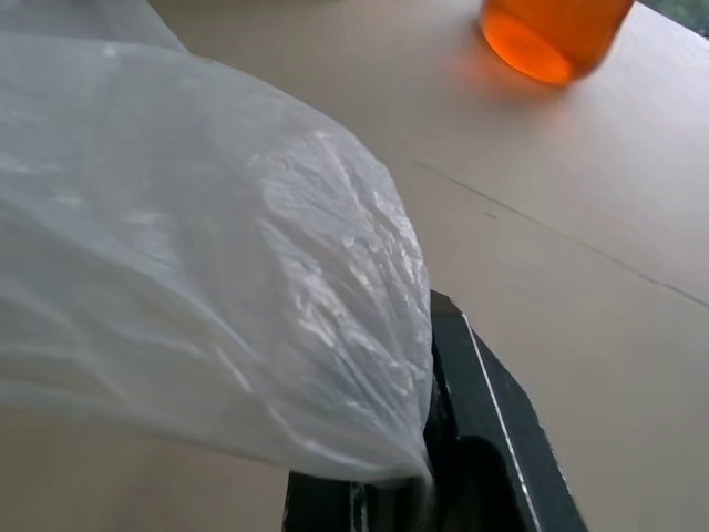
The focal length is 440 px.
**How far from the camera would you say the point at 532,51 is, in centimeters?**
29.6 centimeters

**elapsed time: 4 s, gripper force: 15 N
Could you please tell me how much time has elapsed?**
The elapsed time is 4 seconds.

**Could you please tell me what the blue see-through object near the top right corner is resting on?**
The see-through object near the top right is actually orange, and it is resting on a pale, flat surface.

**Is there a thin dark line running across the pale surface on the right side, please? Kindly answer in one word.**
Yes

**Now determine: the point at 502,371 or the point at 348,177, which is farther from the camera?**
The point at 348,177

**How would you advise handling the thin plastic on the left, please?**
Please grip a gathered fold of it gently and lift slowly, as thin plastic can slip or tear.

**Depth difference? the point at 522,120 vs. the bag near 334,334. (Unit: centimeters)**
23.3 centimeters

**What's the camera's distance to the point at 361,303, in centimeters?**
6.7 centimeters

